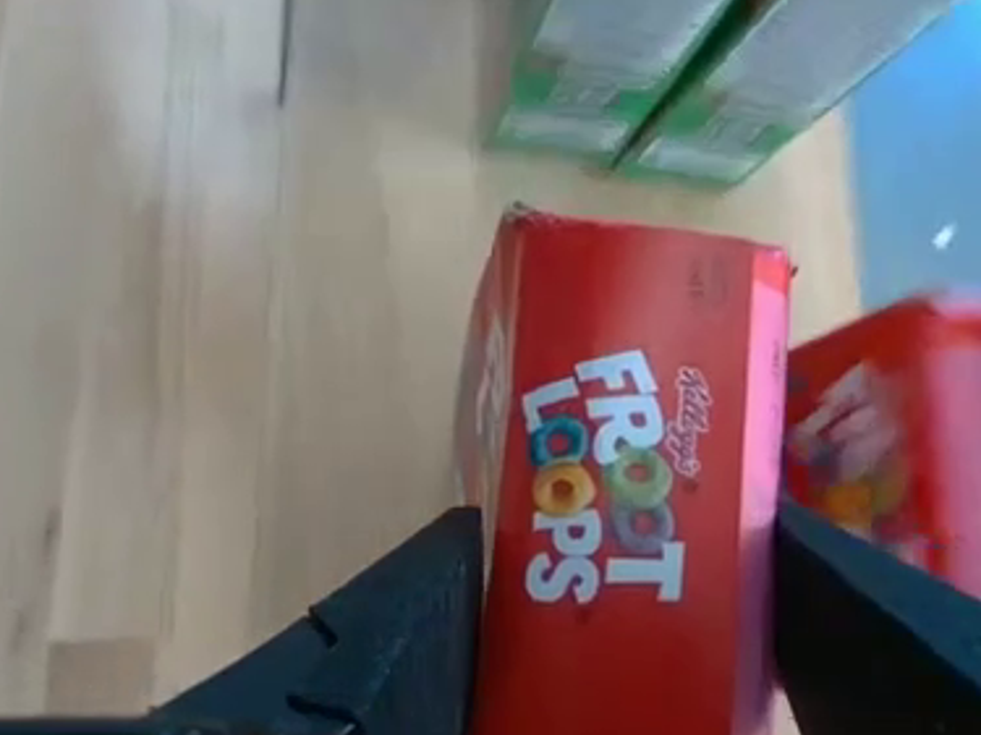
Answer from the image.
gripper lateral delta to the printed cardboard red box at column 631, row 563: left 0.2 centimeters
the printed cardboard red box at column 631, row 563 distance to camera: 9.3 centimeters
